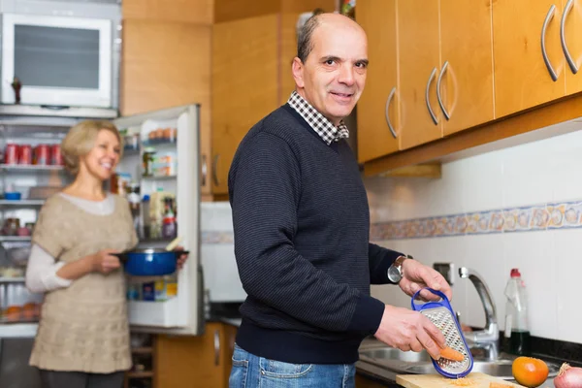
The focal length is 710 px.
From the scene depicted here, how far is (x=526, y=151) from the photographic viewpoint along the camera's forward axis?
2051mm

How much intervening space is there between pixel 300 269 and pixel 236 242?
0.13 metres

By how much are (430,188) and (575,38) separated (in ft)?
4.20

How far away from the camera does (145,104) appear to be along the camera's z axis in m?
3.82

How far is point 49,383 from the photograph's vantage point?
99.9 inches

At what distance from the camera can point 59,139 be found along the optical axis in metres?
3.97

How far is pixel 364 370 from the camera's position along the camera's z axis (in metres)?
1.86

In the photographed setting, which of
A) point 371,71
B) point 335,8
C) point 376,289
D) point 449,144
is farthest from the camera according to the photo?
point 335,8

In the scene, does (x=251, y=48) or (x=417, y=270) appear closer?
(x=417, y=270)

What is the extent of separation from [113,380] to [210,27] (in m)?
2.10

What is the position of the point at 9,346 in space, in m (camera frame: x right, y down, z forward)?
(-1.38, 0.75, 3.49)

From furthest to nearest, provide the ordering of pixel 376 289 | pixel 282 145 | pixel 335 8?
pixel 335 8
pixel 376 289
pixel 282 145

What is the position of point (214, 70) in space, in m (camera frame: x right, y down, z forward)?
(-0.42, -0.68, 3.89)

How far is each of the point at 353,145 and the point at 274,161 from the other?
5.51 ft

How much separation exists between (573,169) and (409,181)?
3.37ft

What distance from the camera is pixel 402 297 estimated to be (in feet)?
9.20

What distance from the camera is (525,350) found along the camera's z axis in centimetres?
199

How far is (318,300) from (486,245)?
3.81ft

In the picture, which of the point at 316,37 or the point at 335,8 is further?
the point at 335,8

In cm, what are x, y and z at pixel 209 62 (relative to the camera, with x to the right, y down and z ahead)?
(-45, -73, 394)

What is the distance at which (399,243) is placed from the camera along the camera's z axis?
9.52 ft

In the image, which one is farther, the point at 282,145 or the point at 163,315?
the point at 163,315

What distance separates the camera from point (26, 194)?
3885mm
